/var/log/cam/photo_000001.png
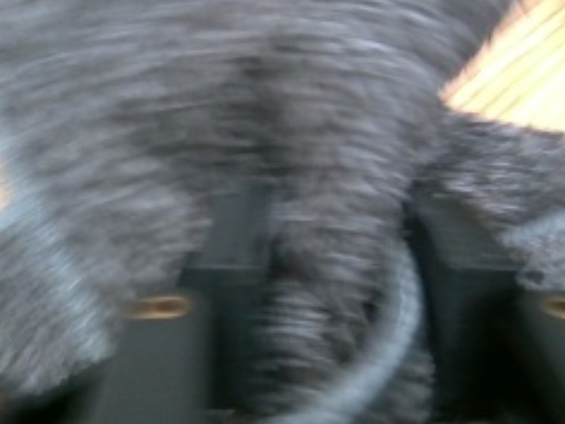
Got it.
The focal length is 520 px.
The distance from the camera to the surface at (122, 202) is 96 millimetres.
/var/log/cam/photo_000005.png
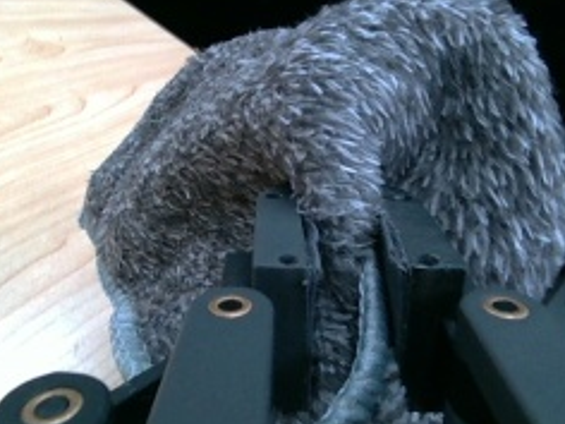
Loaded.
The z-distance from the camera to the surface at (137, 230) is 162 millimetres.
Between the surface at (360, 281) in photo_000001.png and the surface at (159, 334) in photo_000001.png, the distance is 39 millimetres.
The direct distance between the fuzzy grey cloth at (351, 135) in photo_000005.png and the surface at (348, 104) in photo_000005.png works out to 7 millimetres.
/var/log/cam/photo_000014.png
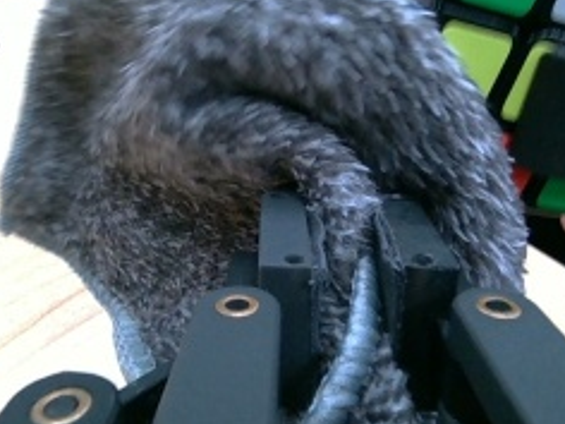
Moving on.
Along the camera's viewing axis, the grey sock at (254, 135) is 99 millimetres out.
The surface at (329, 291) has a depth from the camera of 92 millimetres.
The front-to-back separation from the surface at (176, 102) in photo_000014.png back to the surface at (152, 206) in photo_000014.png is 22 millimetres.
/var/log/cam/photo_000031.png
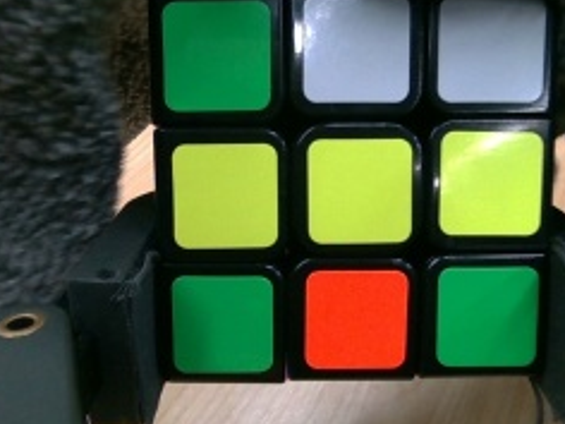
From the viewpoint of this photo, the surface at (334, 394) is 193 millimetres away.
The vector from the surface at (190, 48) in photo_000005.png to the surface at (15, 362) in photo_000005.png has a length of 425 millimetres.
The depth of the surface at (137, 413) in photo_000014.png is 70 millimetres.
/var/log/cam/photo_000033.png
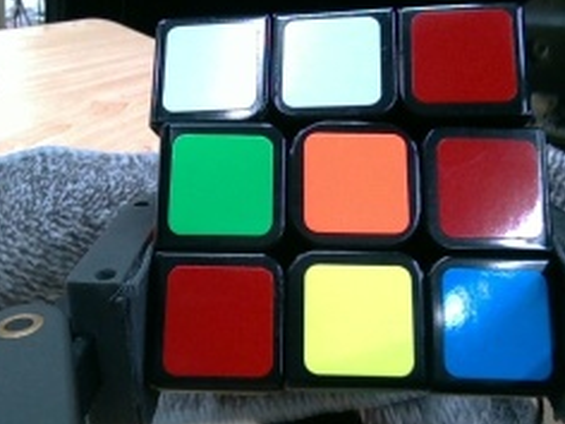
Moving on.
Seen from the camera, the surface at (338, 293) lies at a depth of 81 millimetres.
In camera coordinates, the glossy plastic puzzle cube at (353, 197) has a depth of 83 millimetres.
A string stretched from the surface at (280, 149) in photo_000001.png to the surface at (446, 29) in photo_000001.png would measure 57 millimetres.
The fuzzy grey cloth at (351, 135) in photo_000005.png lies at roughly 102 millimetres from the camera.
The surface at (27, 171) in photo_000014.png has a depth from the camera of 152 millimetres.
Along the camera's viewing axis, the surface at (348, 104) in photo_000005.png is 105 millimetres out.
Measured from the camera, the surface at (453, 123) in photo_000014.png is 89 millimetres away.
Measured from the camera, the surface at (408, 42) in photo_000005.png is 113 millimetres away.
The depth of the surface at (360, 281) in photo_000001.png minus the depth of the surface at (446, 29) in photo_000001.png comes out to -34 millimetres.
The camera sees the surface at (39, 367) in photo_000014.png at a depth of 208 millimetres.
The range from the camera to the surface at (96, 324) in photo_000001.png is 85 millimetres.
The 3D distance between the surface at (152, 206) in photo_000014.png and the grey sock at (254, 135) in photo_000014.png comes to 43 millimetres.
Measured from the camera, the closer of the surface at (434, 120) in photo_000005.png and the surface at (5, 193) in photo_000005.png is the surface at (434, 120) in photo_000005.png.
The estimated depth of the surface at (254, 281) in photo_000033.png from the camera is 82 millimetres.
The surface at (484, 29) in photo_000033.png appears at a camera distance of 84 millimetres.
